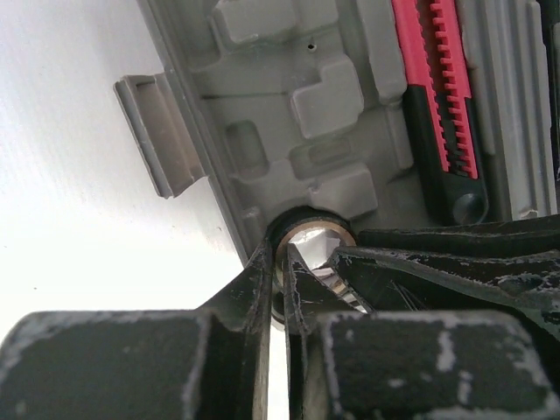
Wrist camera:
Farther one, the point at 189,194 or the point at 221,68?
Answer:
The point at 189,194 is farther.
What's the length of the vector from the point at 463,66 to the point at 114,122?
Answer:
Close to 14.6 centimetres.
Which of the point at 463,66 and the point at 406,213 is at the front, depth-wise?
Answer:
The point at 463,66 is closest.
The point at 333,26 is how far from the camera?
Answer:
13.3 centimetres from the camera.
